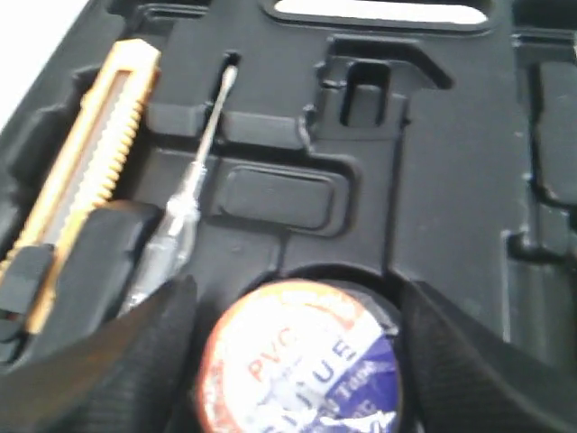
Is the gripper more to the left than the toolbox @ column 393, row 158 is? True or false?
True.
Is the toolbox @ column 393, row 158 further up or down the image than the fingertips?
Up.
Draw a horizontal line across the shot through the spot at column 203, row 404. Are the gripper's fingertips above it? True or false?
True.
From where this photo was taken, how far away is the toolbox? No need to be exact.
167 mm.
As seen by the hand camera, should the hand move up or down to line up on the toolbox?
Up.
